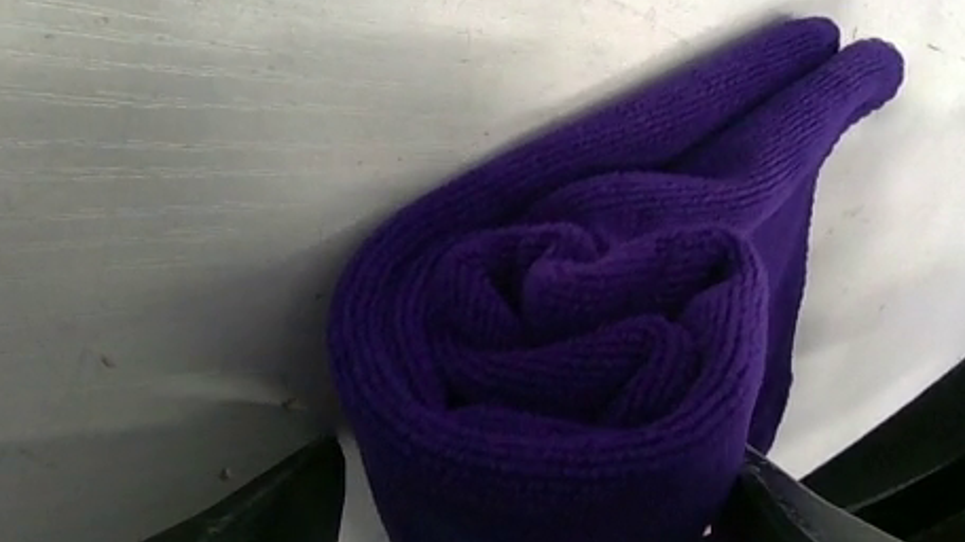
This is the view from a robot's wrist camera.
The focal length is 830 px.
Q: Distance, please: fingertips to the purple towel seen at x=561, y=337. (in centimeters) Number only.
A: 3.3
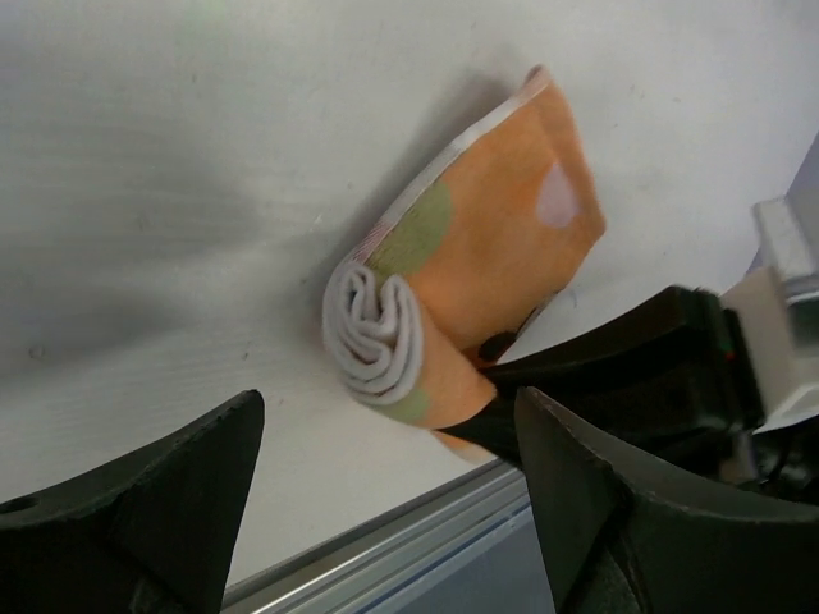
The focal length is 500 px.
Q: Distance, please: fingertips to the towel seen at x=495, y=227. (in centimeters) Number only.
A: 10.2
